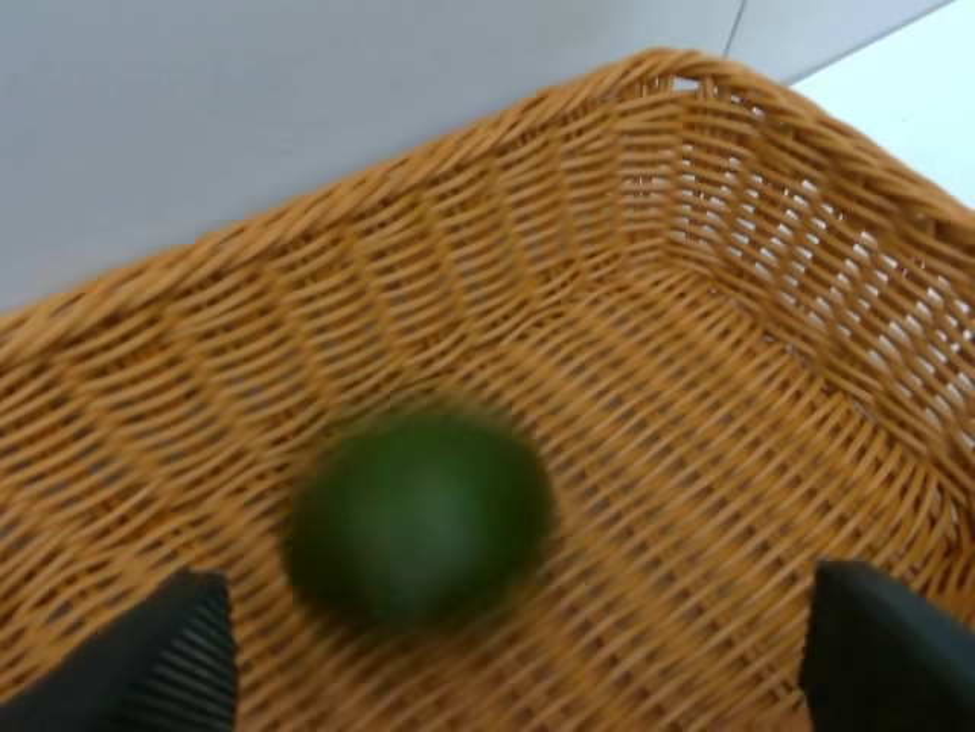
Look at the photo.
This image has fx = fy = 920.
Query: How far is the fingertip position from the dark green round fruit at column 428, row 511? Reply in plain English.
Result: The fingertips are 0.077 metres from the dark green round fruit at column 428, row 511.
